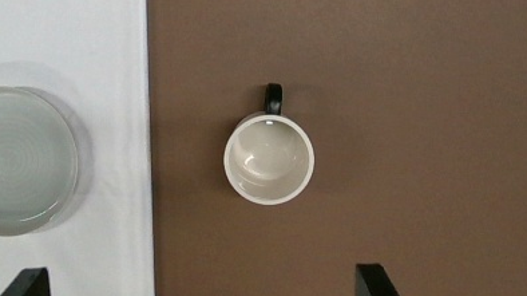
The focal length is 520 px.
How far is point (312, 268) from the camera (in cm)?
63.7
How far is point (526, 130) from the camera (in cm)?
61.6
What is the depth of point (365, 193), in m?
0.629
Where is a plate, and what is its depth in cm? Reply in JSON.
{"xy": [3, 158], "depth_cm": 63.7}
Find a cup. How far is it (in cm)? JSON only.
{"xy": [268, 158], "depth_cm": 62.8}
